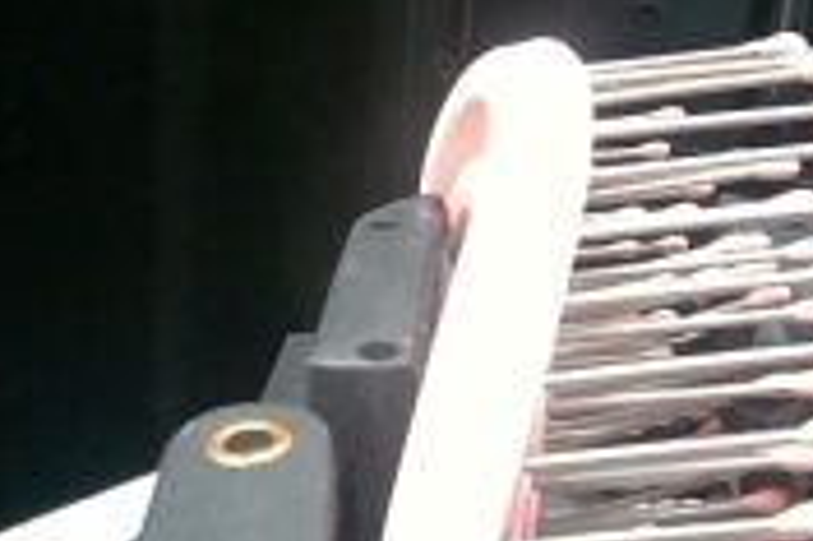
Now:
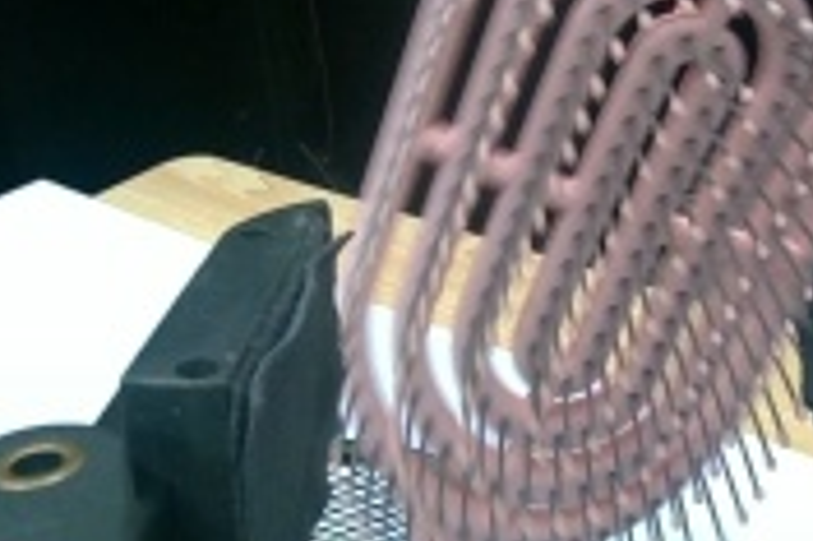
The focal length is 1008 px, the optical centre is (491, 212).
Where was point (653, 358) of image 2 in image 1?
out of view
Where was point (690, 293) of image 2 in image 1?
out of view
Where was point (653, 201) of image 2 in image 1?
out of view
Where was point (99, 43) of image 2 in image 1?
[249, 244]
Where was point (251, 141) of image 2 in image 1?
hidden
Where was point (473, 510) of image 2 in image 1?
out of view
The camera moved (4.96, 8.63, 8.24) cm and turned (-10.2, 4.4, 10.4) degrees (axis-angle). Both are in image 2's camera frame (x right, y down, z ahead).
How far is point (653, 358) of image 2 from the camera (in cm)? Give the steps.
In image 1: out of view, so can't triangulate
Depth by eye ≈ 12.7 cm
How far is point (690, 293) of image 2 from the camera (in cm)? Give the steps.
In image 1: out of view, so can't triangulate
Depth by eye ≈ 12.3 cm
